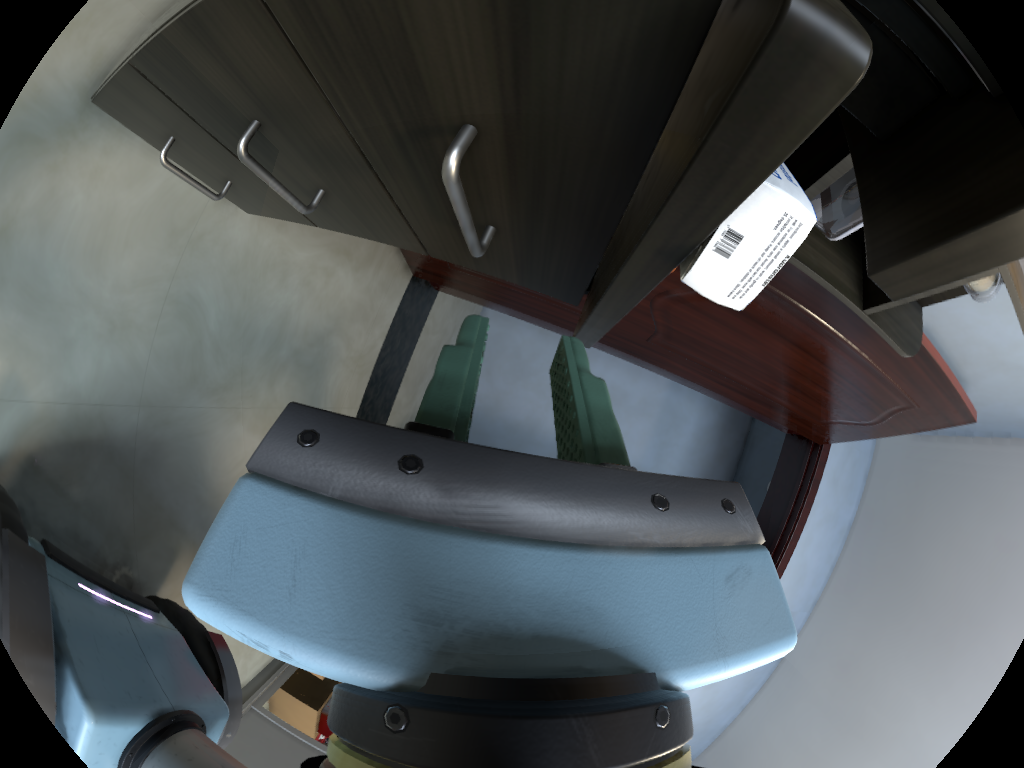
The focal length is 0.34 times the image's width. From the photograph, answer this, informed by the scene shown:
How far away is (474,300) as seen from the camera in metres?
1.544

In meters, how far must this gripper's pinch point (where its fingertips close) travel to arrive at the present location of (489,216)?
0.146

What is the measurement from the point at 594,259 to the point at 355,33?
0.728 ft

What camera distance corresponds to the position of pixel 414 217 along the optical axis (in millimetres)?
288

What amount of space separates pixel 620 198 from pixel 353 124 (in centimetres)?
17.3

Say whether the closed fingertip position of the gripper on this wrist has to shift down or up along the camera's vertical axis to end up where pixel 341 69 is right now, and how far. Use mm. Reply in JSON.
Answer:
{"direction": "up", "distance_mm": 145}

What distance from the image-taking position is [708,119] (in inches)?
2.52

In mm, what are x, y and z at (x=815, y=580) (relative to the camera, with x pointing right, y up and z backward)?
(1646, -1066, -1127)

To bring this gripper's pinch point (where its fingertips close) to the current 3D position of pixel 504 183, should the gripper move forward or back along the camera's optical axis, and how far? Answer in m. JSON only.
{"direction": "forward", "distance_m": 0.040}

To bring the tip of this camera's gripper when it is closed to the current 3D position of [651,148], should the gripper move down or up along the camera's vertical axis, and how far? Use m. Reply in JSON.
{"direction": "up", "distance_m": 0.086}

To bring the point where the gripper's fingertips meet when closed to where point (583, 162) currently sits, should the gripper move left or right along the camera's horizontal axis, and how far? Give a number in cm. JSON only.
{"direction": "right", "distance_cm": 3.2}

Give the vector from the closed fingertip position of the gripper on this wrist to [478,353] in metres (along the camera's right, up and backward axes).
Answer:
(-0.016, -0.007, 0.033)

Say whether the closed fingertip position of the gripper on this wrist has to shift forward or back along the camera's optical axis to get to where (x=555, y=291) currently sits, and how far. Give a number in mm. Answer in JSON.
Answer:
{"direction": "forward", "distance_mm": 206}

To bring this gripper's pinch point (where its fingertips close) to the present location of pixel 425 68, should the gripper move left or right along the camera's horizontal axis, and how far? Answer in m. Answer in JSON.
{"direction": "left", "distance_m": 0.043}

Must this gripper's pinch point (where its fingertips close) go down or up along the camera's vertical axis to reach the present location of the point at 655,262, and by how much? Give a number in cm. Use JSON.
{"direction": "up", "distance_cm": 3.9}

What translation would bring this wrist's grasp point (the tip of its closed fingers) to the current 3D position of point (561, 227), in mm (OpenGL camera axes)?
(31, 92, -71)

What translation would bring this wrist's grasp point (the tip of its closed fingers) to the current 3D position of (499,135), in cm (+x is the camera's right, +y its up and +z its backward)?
(-1.0, 11.2, 0.5)

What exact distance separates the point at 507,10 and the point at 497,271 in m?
0.294

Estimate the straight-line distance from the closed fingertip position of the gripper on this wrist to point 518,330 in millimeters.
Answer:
2605

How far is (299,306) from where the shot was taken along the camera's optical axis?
743 mm
